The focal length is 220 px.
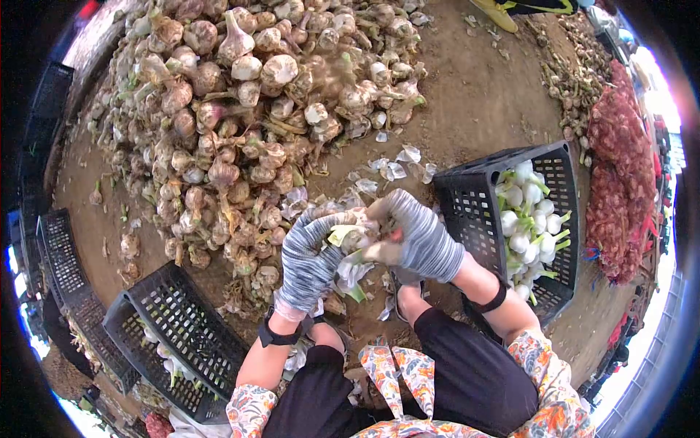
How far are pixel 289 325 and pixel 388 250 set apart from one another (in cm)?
16.1

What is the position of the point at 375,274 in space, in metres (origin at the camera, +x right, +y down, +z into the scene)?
(0.068, 0.132, 0.556)

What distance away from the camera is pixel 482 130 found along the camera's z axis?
516 millimetres

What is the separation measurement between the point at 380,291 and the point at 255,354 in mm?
369

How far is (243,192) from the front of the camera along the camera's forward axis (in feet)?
1.392

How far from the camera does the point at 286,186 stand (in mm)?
445

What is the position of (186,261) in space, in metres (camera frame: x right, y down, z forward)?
(-0.459, 0.109, 0.504)

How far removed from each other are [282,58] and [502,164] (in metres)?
0.375

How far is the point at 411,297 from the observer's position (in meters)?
0.474

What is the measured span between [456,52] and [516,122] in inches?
11.46

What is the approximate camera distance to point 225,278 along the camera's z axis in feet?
1.748

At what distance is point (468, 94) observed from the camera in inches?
19.79

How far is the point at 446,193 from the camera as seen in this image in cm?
48.2

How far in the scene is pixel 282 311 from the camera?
26.0cm

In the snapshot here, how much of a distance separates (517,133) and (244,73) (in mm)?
734

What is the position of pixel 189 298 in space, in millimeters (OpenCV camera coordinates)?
(-442, 210, 476)

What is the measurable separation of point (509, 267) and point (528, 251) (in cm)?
6.2

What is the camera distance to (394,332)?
1.909 feet
